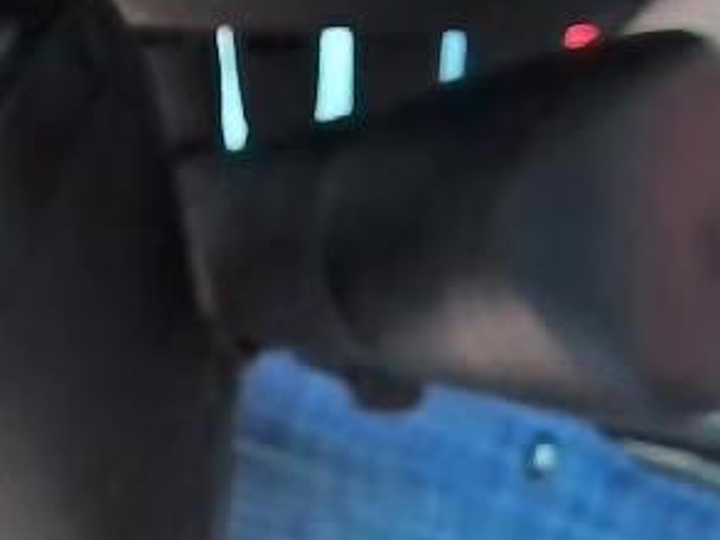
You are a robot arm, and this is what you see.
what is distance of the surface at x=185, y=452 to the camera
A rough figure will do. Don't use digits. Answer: Three inches.
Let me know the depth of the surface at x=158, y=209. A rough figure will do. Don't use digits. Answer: Three inches.
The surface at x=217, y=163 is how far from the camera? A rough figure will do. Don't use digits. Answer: Four inches.
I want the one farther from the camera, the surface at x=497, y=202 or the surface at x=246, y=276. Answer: The surface at x=246, y=276.
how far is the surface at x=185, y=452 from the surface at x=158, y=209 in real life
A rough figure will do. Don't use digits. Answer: One inch.
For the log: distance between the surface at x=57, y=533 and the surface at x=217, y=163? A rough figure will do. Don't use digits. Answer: Two inches.
